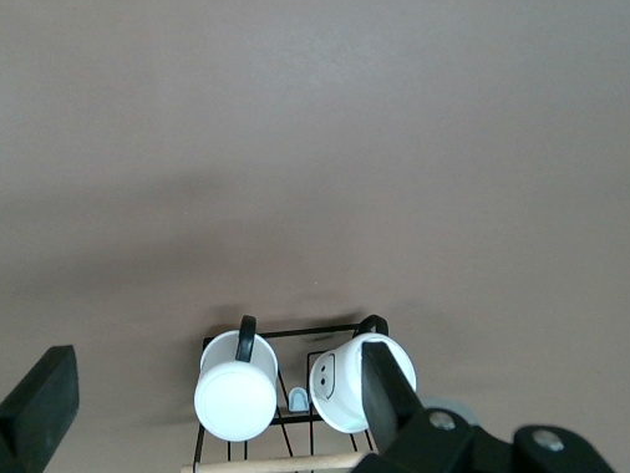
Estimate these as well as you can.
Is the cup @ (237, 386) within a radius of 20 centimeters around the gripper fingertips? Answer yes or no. No
